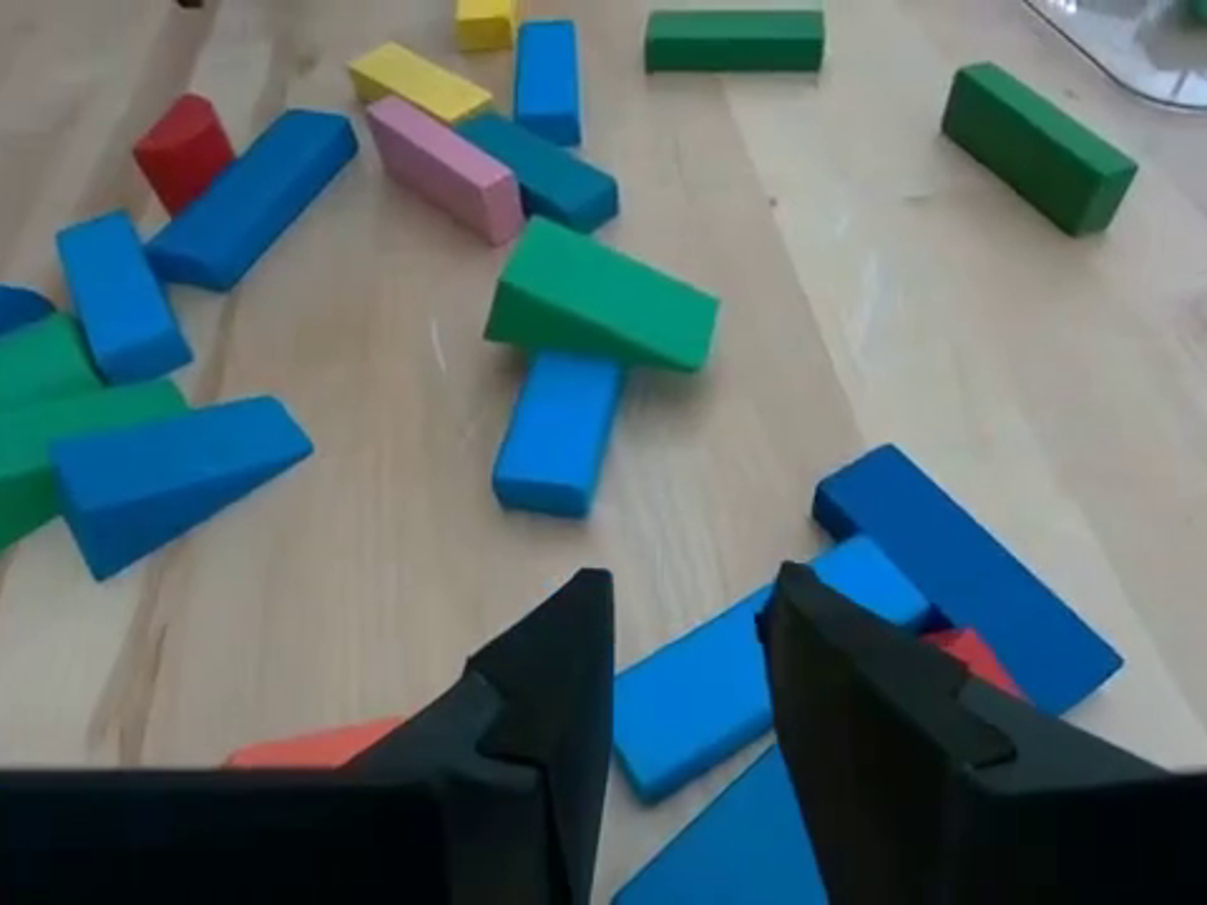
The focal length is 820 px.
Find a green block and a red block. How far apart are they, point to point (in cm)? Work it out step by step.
Green block: pixel (1062, 167), depth ≈ 26.5 cm
Red block: pixel (179, 152), depth ≈ 28.7 cm
Difference across the image ≈ 30.2 cm
Depth difference = 28.7 - 26.5 = 2.2 cm
Total distance = √(difference across the image² + depth difference²) = √(30.2² + 2.2²) = 30.3 cm
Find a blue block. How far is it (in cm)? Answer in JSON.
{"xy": [214, 240], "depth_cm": 27.3}
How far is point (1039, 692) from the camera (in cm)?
16.7
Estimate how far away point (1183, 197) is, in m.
0.28
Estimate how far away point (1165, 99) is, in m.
0.32
